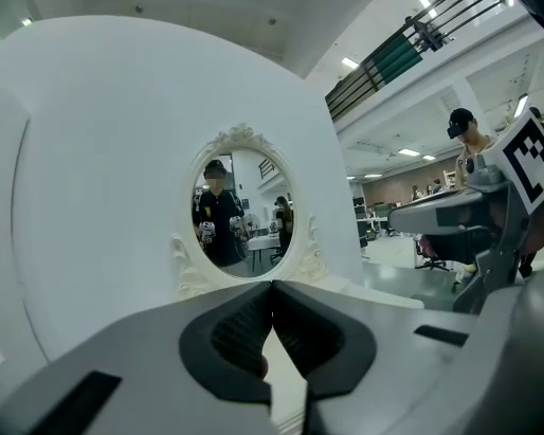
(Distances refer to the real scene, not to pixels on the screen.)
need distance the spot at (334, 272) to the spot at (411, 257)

129.9 in.

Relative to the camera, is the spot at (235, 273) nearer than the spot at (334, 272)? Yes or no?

Yes.

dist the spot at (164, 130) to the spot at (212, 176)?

11.7 in.

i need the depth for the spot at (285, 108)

32.3 in.

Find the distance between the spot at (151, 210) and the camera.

20.9 in.

